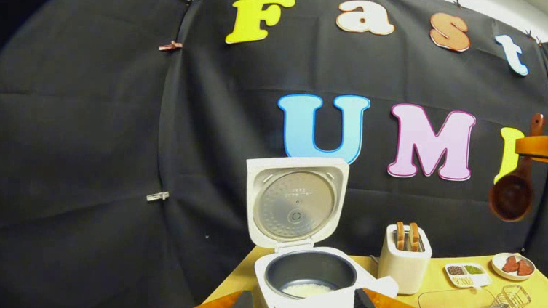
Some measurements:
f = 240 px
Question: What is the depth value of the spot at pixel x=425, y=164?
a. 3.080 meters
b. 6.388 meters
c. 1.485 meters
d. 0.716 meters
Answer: d

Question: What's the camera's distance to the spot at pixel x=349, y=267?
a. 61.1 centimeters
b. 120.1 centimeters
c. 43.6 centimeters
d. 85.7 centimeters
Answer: c

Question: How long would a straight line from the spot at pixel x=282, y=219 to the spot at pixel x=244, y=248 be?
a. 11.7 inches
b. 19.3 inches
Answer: b

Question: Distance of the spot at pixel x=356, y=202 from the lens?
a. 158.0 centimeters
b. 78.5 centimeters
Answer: b

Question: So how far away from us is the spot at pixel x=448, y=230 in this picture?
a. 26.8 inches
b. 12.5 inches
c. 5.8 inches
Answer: a

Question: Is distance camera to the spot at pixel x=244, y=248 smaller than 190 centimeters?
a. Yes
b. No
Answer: a

